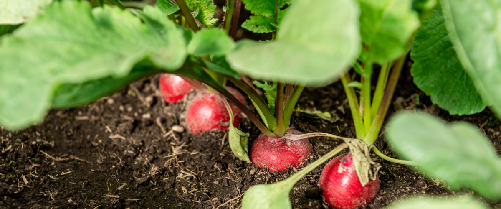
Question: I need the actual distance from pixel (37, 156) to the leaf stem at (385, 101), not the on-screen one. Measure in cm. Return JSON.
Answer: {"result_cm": 18.6}

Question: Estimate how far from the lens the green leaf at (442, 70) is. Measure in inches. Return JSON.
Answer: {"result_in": 7.9}

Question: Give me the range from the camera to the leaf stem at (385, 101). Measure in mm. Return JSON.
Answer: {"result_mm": 178}

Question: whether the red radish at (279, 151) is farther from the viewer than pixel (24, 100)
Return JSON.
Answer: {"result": true}

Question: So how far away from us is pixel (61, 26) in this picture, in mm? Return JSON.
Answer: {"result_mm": 143}

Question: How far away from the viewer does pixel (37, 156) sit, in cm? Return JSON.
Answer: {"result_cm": 22.8}

